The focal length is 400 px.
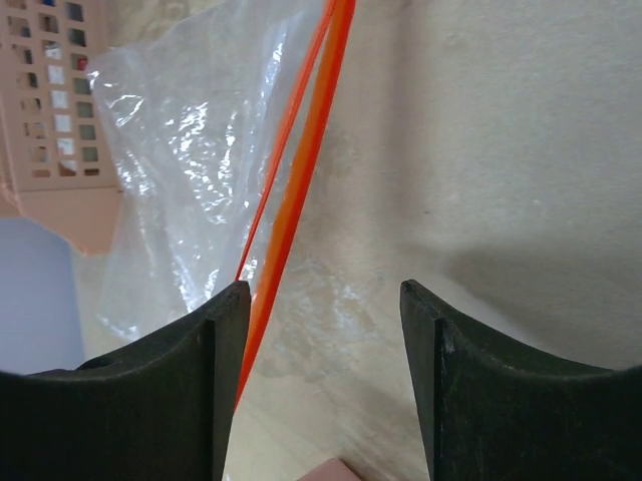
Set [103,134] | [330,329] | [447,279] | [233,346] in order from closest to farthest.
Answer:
[233,346] < [447,279] < [330,329] < [103,134]

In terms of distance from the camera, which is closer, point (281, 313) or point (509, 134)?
point (509, 134)

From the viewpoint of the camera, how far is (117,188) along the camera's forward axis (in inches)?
15.75

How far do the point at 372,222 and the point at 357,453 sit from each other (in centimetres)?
12.7

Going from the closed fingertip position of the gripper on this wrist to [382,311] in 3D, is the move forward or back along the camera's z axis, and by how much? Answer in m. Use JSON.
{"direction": "forward", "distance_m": 0.033}

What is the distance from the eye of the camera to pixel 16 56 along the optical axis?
0.32 meters

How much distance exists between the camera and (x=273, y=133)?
21.8cm

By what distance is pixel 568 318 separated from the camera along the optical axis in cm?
12.7

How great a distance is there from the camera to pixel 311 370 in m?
0.23

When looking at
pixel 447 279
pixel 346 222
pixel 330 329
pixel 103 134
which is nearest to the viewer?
pixel 447 279

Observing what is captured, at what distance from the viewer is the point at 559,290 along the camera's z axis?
5.02 inches

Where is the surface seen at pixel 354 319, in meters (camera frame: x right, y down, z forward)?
(0.013, 0.037, 0.197)

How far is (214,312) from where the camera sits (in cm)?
10.7

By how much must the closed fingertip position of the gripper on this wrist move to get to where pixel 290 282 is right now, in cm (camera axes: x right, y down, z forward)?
(-2.0, 0.5, 8.0)

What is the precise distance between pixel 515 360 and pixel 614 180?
0.241 ft

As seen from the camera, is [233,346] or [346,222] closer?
[233,346]

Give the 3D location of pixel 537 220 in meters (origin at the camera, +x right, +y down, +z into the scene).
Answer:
(0.069, -0.008, 0.129)

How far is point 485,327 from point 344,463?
0.539 feet

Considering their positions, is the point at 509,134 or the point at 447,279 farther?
the point at 447,279

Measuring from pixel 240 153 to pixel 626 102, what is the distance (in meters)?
0.19

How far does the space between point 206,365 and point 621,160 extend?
12.6 centimetres

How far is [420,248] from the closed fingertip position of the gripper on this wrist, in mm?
44

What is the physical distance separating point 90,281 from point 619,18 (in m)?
0.64

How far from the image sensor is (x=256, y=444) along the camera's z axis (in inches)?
11.44

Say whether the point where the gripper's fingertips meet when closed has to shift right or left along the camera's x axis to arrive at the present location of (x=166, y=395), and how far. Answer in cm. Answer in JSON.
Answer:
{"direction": "left", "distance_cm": 2.9}

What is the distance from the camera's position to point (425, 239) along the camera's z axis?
161mm

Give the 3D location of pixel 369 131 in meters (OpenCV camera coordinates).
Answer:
(0.018, -0.050, 0.171)
